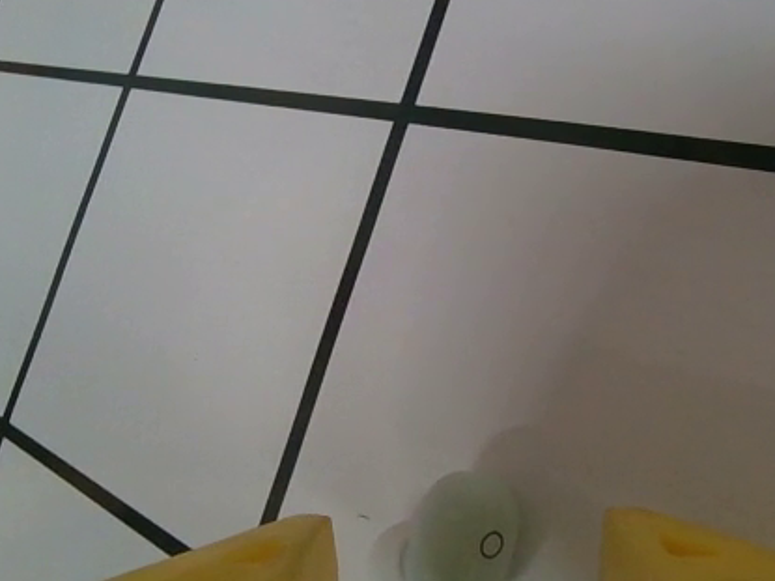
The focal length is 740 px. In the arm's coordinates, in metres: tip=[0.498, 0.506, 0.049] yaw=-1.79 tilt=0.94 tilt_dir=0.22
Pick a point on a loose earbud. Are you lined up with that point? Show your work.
Loose earbud: at (464, 552)
Where the gripper would land if lowered vertically: (550, 549)
Gap right in the picture ≈ -0.009 m
Gap up in the picture ≈ 0.000 m
Picture right, in the arm's axes = (cos(yaw), sin(yaw)) = (cos(-1.79), sin(-1.79)) = (-0.217, -0.976)
Picture up, in the arm's axes = (-sin(yaw), cos(yaw)) = (0.976, -0.217)
Move = gap right × picture right + gap up × picture up = -0.009 × (-0.217, -0.976) + 0.000 × (0.976, -0.217) = (0.002, 0.009) m
Goal = tip + move = (0.498, 0.506) + (0.002, 0.009) = (0.500, 0.515) m
Length of the move = √(0.002² + 0.009²) = 0.009 m
Lined up (within 0.02 m)? 0.009 < 0.02, so yes
